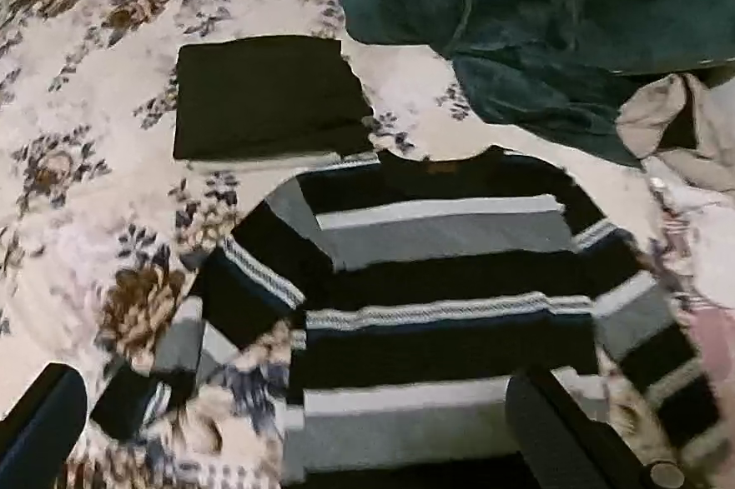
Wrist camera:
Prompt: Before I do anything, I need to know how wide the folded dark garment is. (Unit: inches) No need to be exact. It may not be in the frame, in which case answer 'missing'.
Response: About 12 in, judging by the image.

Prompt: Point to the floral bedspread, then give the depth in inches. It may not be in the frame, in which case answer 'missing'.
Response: <23, 185>, 33 in

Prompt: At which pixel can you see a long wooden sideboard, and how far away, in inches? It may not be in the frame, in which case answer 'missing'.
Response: missing

